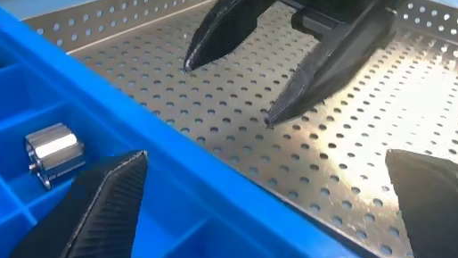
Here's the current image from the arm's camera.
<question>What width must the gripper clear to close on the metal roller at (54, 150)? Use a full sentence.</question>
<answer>The metal roller at (54, 150) measures 0.031 metres across.</answer>
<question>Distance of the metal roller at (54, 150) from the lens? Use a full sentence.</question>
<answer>From the lens, the metal roller at (54, 150) is about 0.179 metres away.</answer>
